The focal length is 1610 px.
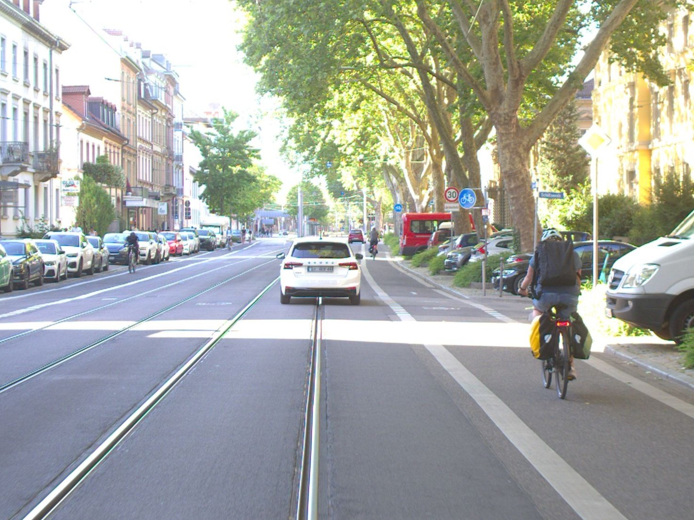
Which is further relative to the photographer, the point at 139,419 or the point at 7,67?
the point at 7,67

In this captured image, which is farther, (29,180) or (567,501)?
(29,180)

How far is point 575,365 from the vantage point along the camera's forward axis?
15272mm

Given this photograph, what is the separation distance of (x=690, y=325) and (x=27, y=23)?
63729 millimetres

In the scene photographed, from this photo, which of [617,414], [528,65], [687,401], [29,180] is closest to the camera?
[617,414]

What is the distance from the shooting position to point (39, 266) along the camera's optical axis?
48.1 m

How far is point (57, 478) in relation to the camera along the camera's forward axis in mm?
10082

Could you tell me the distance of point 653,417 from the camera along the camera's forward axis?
569 inches

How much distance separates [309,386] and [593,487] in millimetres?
6322

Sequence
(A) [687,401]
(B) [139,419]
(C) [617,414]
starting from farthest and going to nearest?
1. (A) [687,401]
2. (C) [617,414]
3. (B) [139,419]

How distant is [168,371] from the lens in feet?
58.3

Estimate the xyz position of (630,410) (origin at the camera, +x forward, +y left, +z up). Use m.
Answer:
(14.84, -2.61, -1.38)

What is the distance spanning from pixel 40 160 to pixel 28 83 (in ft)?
15.5

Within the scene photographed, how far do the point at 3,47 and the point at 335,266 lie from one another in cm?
4550

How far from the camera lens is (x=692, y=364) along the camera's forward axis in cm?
1914

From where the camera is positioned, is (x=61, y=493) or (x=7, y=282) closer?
(x=61, y=493)

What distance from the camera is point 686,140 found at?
3024 inches

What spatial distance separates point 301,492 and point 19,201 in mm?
70236

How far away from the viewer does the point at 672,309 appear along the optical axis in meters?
20.2

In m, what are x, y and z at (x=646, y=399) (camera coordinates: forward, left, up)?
(15.96, -2.97, -1.37)

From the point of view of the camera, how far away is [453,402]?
1503 cm

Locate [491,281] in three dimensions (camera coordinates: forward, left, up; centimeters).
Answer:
(4728, -423, -63)

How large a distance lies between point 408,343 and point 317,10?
2562 centimetres
